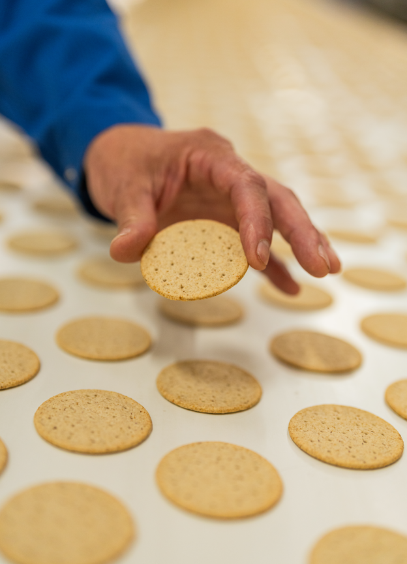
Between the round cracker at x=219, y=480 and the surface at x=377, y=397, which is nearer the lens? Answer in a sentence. From the camera's viewpoint, the closer of the surface at x=377, y=397 and the round cracker at x=219, y=480 is the round cracker at x=219, y=480.
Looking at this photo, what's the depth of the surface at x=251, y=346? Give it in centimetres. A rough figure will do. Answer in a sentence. Seen from the camera, the surface at x=251, y=346 lies at a depth of 49 centimeters.
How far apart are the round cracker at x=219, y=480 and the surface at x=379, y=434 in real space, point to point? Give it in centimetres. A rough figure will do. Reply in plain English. Straight-line distance, the round cracker at x=219, y=480 to the surface at x=379, y=434: 10 centimeters.
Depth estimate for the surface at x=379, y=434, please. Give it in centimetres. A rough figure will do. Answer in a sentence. The camera's distance to the surface at x=379, y=434 comes out to 41 centimeters.
